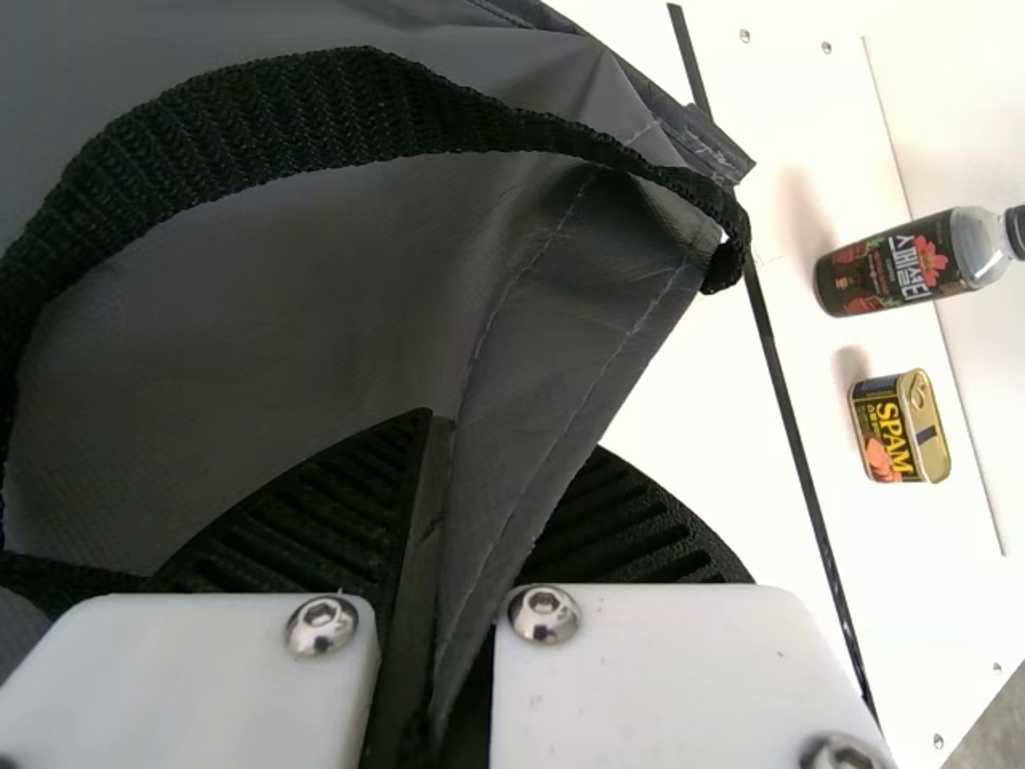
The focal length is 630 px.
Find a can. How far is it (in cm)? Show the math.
Position in the image: (894, 412)
Opposite edges: (887, 376), (912, 480)
Size in pixels = √((912 - 887)² + (480 - 376)²) = 107 px
Real size ≈ 9.2 cm
Depth = focal length · real size / size in pixels = 630 · 9.2 / 107 = 54.2 cm
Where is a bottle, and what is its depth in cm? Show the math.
Position in the image: (934, 257)
Opposite edges: (914, 221), (933, 299)
Size in pixels = √((933 - 914)² + (299 - 221)²) = 80 px
Real size ≈ 6.2 cm
Depth = focal length · real size / size in pixels = 630 · 6.2 / 80 = 48.8 cm
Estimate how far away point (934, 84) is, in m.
0.626
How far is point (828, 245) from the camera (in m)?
0.576
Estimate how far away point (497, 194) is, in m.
0.278
